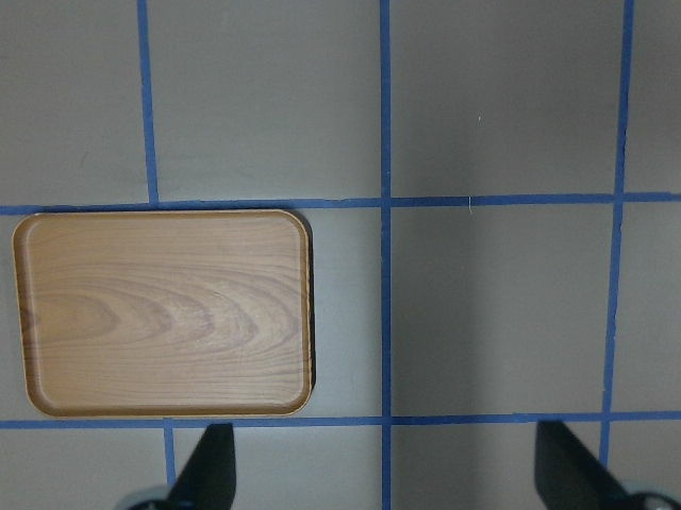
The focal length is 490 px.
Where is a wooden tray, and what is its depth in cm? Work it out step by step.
Position in the image: (160, 313)
Endpoints: (20, 316), (310, 311)
Size in the image = √((310 - 20)² + (316 - 311)²) = 290 px
Actual size ≈ 31.1 cm
Distance = focal length · actual size / size in the image = 490 · 31.1 / 290 = 52.5 cm
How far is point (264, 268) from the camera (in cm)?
52.1
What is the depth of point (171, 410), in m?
0.54
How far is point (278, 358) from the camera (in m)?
0.53
